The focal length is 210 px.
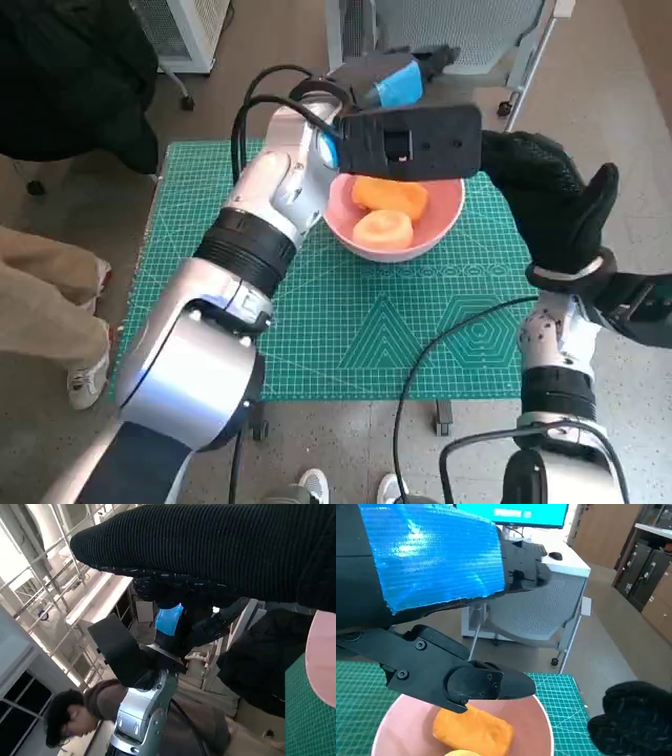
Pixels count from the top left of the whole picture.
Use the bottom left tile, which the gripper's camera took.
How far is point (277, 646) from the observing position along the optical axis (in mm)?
1139

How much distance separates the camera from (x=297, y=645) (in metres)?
1.120

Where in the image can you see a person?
[69,716]

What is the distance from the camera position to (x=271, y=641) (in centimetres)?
116.5
